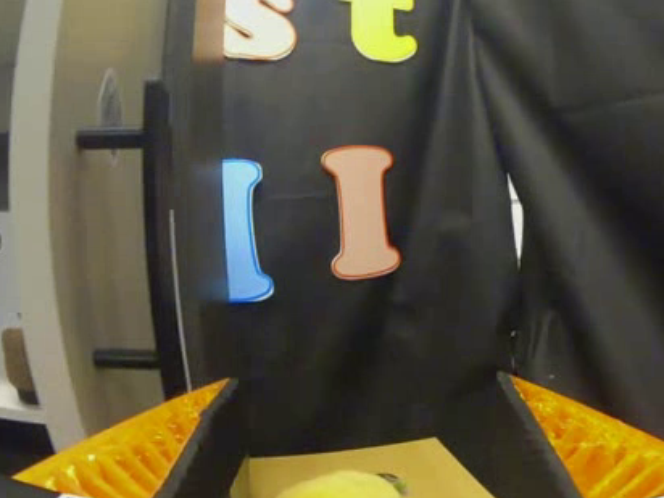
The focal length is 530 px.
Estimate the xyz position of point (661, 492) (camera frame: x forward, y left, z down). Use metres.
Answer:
(0.078, -0.064, 0.061)

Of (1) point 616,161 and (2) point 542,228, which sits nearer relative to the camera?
(1) point 616,161

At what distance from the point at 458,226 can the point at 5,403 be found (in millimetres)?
983

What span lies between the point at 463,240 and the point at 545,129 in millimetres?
341

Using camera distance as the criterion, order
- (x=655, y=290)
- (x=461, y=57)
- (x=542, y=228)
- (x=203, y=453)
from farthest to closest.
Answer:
(x=461, y=57) > (x=542, y=228) > (x=655, y=290) > (x=203, y=453)

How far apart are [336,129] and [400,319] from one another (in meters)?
0.507

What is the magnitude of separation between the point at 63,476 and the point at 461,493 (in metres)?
0.834

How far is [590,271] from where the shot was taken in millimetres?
868

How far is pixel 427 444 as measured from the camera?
0.999 metres

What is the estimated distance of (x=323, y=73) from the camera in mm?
1082

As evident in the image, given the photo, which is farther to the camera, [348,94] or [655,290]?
[348,94]

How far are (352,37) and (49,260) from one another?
1.117 metres

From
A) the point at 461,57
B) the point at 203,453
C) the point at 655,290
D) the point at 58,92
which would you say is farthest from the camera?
the point at 461,57

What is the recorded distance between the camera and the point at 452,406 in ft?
3.767

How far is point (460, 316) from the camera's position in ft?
3.758

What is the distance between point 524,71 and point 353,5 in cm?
45.1

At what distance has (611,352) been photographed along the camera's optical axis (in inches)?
32.14

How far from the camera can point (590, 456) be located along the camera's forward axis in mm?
99

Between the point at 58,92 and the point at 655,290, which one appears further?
the point at 655,290

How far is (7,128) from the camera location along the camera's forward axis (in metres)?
0.624

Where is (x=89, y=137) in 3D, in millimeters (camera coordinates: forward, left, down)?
(172, 91, -43)

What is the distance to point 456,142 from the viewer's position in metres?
1.148

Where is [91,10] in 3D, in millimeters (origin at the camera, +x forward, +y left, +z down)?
(169, 100, -104)
